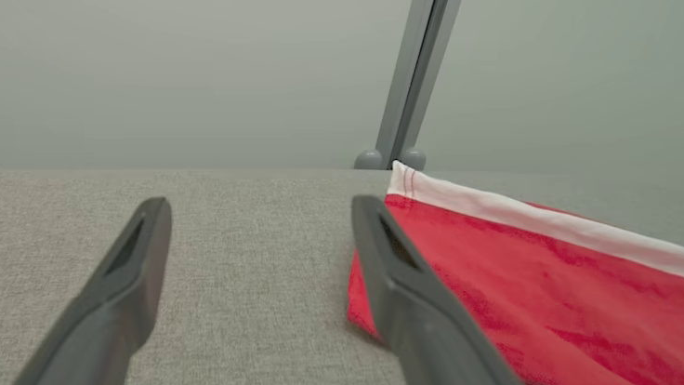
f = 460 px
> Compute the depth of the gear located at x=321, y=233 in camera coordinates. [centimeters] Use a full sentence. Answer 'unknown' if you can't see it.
unknown
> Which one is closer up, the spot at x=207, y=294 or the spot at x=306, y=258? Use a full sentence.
Checking the spot at x=207, y=294 against the spot at x=306, y=258, the one with less depth is the spot at x=207, y=294.
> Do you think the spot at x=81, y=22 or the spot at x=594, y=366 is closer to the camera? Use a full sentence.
The spot at x=81, y=22 and the spot at x=594, y=366 differ in depth, and the closer of them is the spot at x=594, y=366.
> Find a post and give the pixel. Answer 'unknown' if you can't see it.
x=436, y=6
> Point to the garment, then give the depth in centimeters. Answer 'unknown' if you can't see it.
x=606, y=341, 21.5cm
